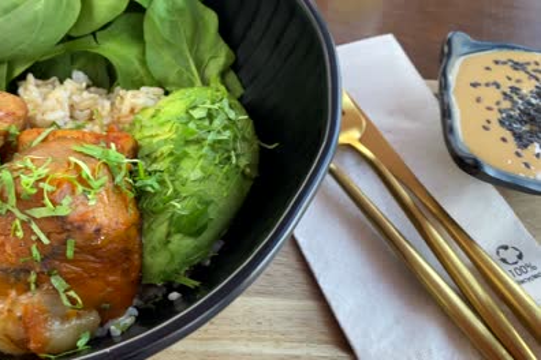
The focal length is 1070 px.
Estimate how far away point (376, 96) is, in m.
0.582
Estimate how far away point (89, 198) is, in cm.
40.2
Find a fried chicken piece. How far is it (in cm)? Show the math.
Position in the image: (81, 272)
Opposite edges: (29, 351), (89, 135)
Size in pixels = √((89 - 29)² + (351 - 135)²) = 224 px
True size ≈ 8.5 cm
Distance = focal length × true size / size in pixels = 1070 × 8.5 / 224 = 40.6 cm
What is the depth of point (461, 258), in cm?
50.1
